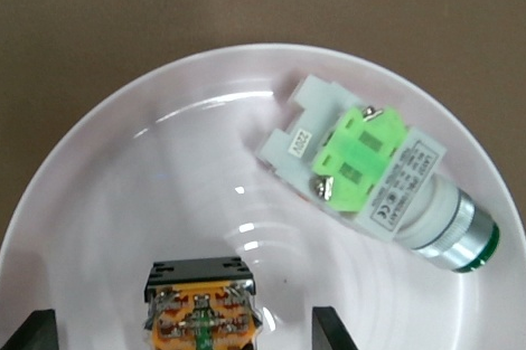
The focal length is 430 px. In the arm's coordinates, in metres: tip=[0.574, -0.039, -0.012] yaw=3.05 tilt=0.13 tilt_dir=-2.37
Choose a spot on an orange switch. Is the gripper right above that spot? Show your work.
Orange switch: at (200, 334)
Spot straight below the gripper: (184, 315)
Error right in the picture ≈ 0.003 m
Error up in the picture ≈ 0.006 m (measured in the arm's xy plane; from this camera angle, the point appears below the landing spot)
Picture right, in the arm's axes = (cos(yaw), sin(yaw)) = (cos(3.05), sin(3.05)) = (-0.996, 0.091)
Picture up, in the arm's axes = (-sin(yaw), cos(yaw)) = (-0.091, -0.996)
Move = error right × picture right + error up × picture up = 0.003 × (-0.996, 0.091) + 0.006 × (-0.091, -0.996) = (-0.004, -0.006) m
Target = tip + move = (0.574, -0.039) + (-0.004, -0.006) = (0.570, -0.045) m
Distance to move = √((-0.004)² + (-0.006)²) = 0.007 m
Lined up (within 0.02 m)? 0.007 < 0.02, so yes
